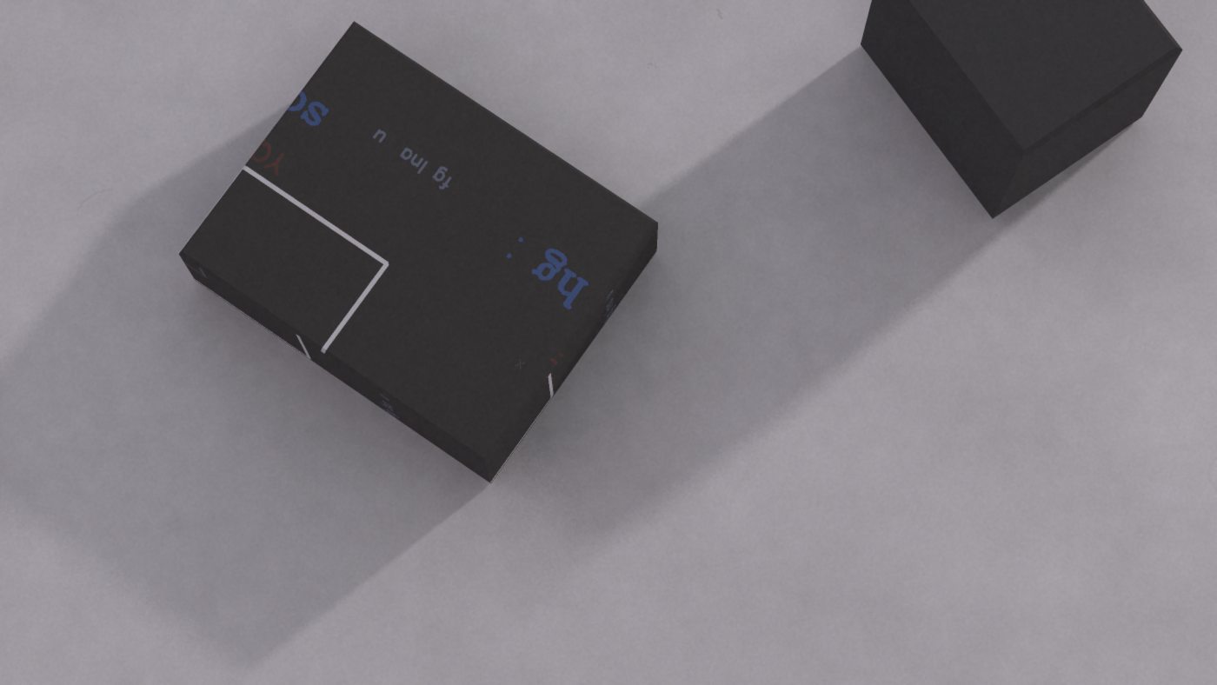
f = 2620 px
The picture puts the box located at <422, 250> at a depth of 24.0 in.
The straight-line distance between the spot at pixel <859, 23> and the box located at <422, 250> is 5.0 in.
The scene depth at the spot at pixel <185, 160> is 25.4 in.
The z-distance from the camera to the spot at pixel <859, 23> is 25.6 in.
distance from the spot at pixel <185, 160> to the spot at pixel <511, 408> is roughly 4.3 in
